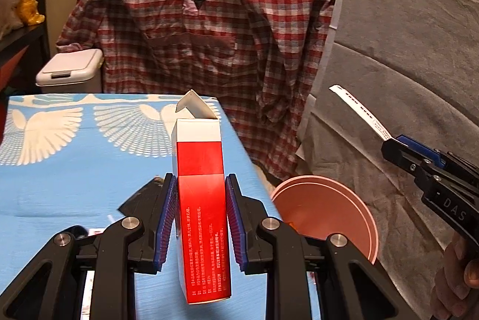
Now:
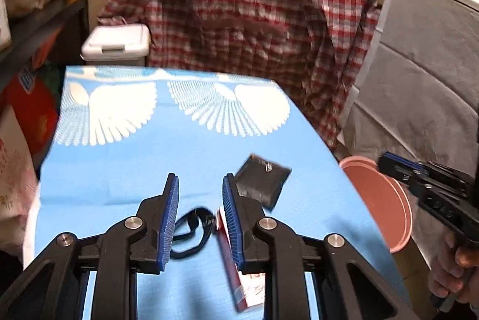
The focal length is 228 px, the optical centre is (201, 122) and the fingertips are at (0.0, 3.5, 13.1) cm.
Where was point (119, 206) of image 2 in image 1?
[26, 217]
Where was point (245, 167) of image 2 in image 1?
[142, 190]
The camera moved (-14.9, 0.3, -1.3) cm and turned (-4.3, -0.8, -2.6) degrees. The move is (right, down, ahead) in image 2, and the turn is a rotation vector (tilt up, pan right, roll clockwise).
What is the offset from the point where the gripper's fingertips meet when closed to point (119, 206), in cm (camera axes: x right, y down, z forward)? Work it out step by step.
Match in image 1: (26, 217)
Lens distortion: too large to triangulate
Depth by eye ≈ 25.4 cm
Right of the camera ≈ -10.1 cm
Down from the camera ≈ 10.3 cm
Offset = (right, down, depth) - fingertips = (-10.1, 10.3, 25.4) - (0.0, 3.5, 13.1) = (-10.1, 6.8, 12.3) cm
Would closing now pinch that exact spot? no
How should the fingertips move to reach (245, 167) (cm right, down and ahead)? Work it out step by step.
Match in image 1: (142, 190)
Lens distortion: small
With the camera's turn undone = (142, 190) rotated by (4.3, 0.8, 2.6) degrees = (144, 169)
Parallax in x = 144 - 245 = -101 px
Pixels from centre = 144 - 201 = -57 px
Depth = (focal length * move right - pixels from centre * move ahead) / parallax = (228 * (-14.9) - (-57) * (-1.3)) / (-101) = (-3397.2 - 74.1) / (-101) = -3471.3 / (-101) = 34.4 cm
Right of the camera = (x - centre x) * depth / focal length = (245 - 201) * 34.4 / 228 = 6.6 cm
Down from the camera = (y - centre y) * depth / focal length = (167 - 122) * 34.4 / 228 = 6.8 cm
Offset = (right, down, depth) - fingertips = (6.6, 6.8, 34.4) - (0.0, 3.5, 13.1) = (6.6, 3.3, 21.3) cm
Would closing now pinch that exact spot? no
